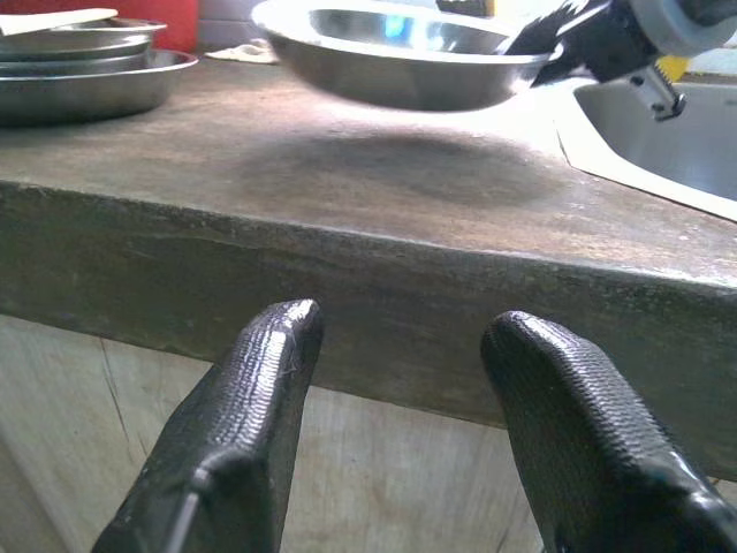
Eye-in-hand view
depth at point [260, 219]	17 cm.
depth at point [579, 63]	22 cm.
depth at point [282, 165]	22 cm.
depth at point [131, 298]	20 cm.
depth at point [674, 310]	14 cm.
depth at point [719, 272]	15 cm.
